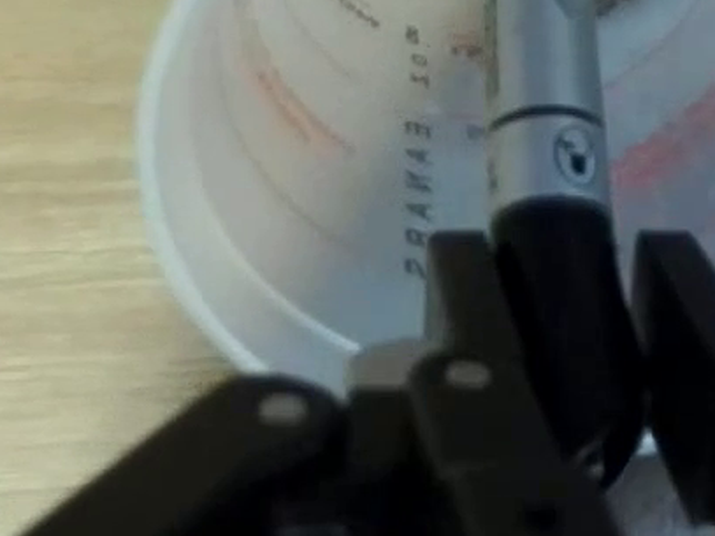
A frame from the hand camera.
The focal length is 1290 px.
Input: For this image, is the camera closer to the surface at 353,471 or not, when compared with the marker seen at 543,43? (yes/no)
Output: Yes
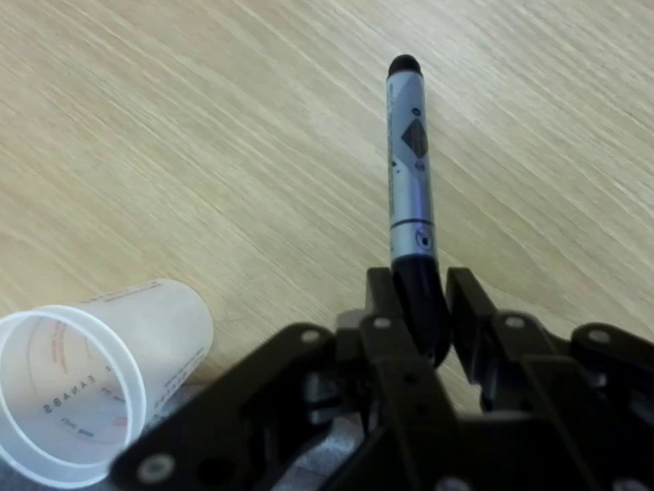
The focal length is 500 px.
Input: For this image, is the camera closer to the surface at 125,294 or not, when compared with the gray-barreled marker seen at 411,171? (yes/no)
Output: No
